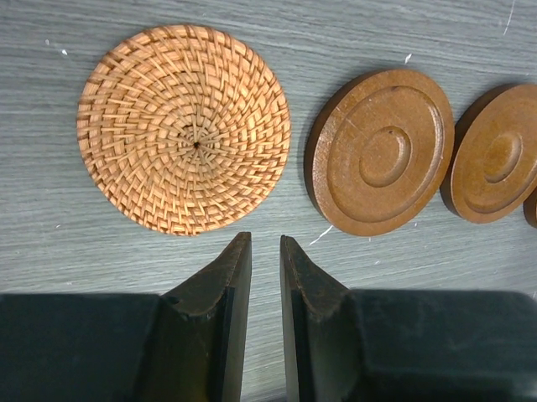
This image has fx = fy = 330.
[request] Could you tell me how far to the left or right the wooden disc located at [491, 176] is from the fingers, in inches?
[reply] right by 7
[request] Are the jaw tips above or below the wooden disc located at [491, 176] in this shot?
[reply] below
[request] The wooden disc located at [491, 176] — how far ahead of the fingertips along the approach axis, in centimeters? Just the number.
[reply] 10
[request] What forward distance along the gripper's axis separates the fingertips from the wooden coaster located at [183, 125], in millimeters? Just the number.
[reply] 51
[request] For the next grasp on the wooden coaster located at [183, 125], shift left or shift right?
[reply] left
